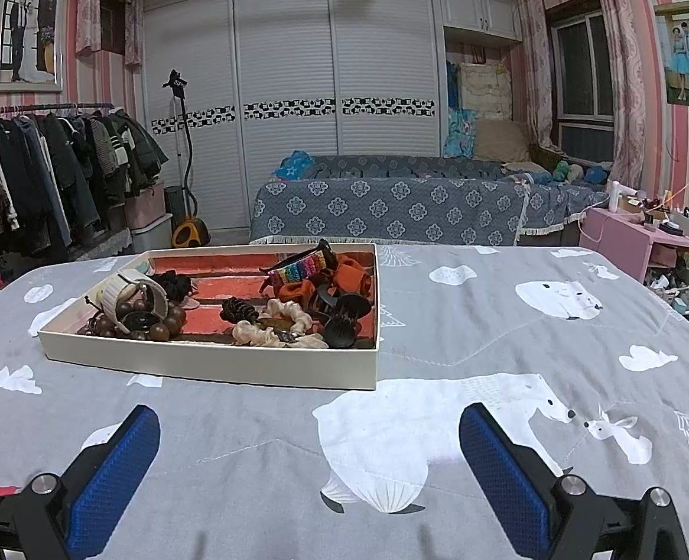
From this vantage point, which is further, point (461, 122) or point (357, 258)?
point (461, 122)

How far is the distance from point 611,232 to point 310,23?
3069 millimetres

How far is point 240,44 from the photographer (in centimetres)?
290.1

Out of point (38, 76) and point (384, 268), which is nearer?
point (384, 268)

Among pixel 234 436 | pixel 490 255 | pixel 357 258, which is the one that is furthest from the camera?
pixel 490 255

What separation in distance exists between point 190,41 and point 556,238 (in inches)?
139.46

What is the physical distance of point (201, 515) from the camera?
0.492ft

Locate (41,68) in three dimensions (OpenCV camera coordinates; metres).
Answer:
(-1.983, -1.522, 1.505)

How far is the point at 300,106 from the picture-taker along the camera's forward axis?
3202mm

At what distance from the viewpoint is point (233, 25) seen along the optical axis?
110.54 inches

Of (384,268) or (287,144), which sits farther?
(287,144)

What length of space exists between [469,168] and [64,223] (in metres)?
3.102

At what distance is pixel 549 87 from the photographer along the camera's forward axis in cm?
265.3

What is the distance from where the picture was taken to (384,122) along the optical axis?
3298 millimetres

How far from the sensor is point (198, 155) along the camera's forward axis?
10.801 ft

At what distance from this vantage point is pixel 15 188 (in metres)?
1.066

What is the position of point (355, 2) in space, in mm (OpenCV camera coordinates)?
(188, -2684, 2781)

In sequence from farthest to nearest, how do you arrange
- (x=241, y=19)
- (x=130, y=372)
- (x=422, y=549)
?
(x=241, y=19)
(x=130, y=372)
(x=422, y=549)

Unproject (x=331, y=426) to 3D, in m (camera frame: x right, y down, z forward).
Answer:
(-0.007, 0.092, 0.219)

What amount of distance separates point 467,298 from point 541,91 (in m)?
3.383

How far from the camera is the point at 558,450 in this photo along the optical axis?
18.0 centimetres

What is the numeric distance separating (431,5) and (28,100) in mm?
3525

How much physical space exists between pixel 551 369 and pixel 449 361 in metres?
0.088
